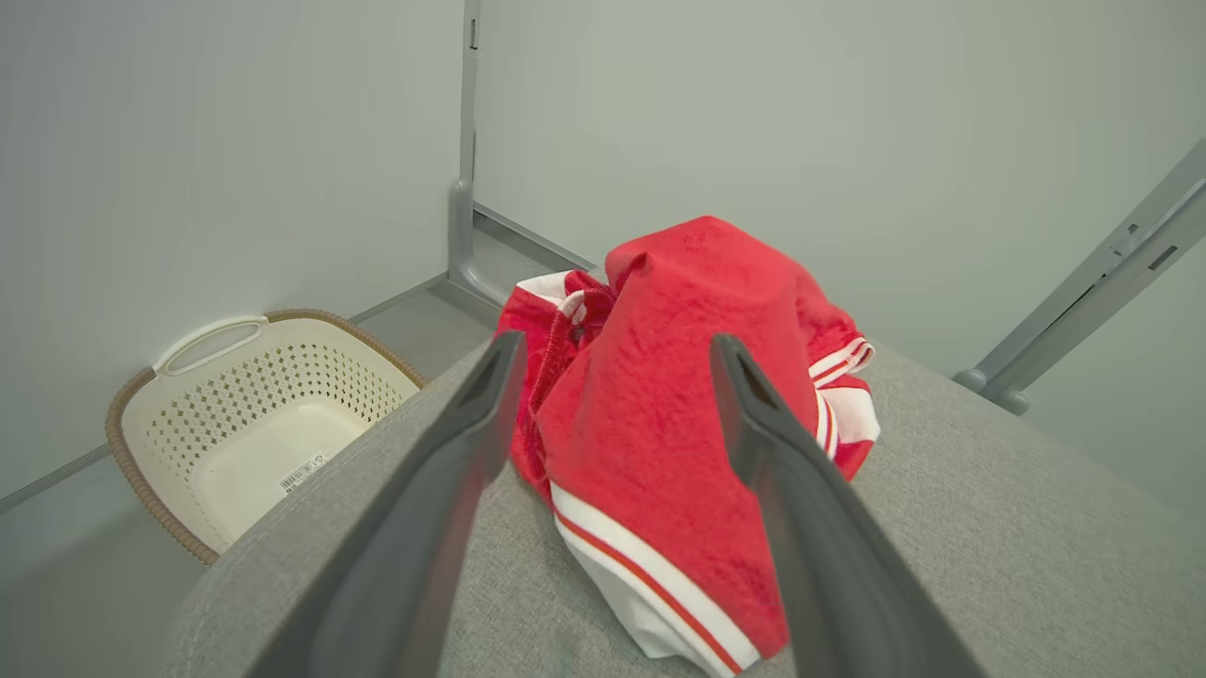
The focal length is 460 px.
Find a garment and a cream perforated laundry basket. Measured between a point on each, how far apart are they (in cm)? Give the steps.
Garment: at (659, 424), depth ≈ 19.1 cm
Cream perforated laundry basket: at (254, 405), depth ≈ 56.6 cm
Offset in the image plane ≈ 46.1 cm
Depth offset = 56.6 - 19.1 = 37.5 cm
Distance = √(offset in the image plane² + depth offset²) = √(46.1² + 37.5²) = 59.4 cm
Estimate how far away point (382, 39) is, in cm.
48.0
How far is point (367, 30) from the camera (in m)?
0.46
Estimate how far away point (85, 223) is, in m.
0.35
